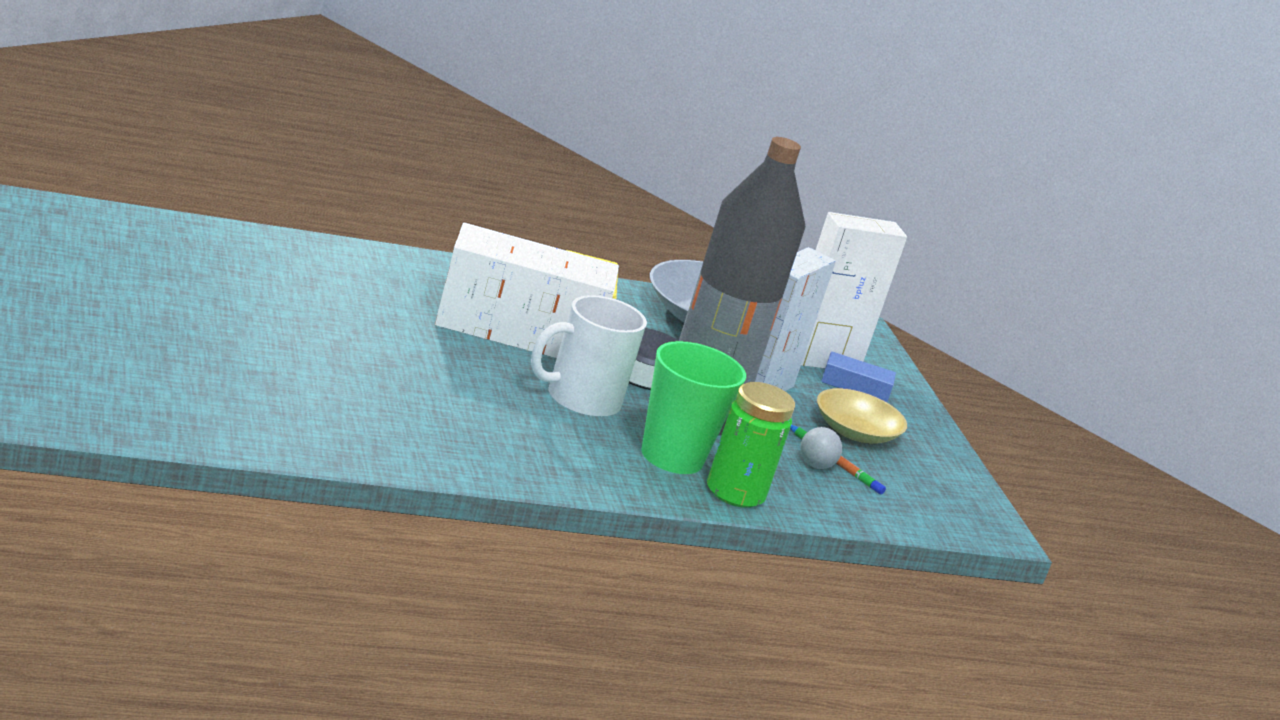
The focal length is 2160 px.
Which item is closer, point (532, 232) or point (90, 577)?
point (90, 577)

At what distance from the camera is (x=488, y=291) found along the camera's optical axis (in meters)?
2.257

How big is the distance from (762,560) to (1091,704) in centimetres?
59.9

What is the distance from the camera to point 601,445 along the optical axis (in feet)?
7.012

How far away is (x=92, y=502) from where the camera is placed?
331.4cm

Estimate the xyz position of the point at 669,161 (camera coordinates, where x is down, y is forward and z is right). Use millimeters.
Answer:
(-469, 5091, 70)

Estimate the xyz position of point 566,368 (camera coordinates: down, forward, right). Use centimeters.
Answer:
(0.9, 218.0, -7.4)

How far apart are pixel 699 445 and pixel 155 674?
1.180 metres

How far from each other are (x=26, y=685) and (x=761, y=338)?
1.254 metres

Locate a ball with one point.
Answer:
[821,448]

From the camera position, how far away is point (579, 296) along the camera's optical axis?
7.394ft

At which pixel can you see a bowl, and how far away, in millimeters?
(860, 416), 2348 millimeters

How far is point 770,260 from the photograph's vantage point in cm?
214.0

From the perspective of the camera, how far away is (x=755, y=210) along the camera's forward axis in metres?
2.125

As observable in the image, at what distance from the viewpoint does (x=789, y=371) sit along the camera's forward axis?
7.702ft

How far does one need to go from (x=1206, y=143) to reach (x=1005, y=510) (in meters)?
2.264

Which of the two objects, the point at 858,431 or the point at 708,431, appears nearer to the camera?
the point at 708,431

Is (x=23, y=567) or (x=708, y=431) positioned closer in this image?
(x=708, y=431)

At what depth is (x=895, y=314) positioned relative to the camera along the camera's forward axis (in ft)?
15.776
